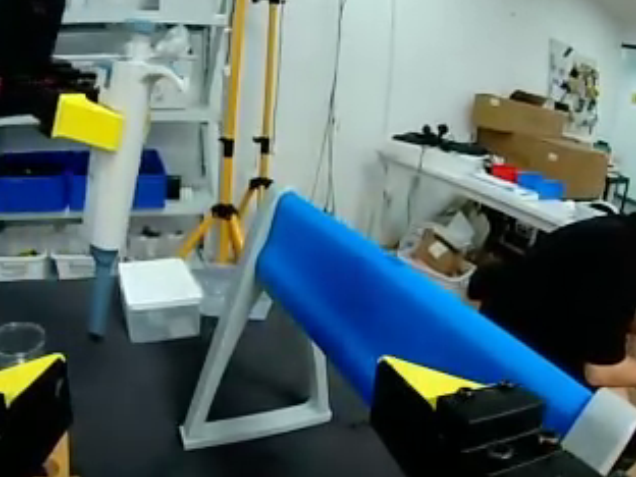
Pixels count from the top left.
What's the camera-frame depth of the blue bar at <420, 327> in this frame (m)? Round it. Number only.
0.19
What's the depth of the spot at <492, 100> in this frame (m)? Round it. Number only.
2.87
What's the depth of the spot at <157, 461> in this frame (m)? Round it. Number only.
0.36
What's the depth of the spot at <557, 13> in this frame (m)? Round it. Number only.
3.38
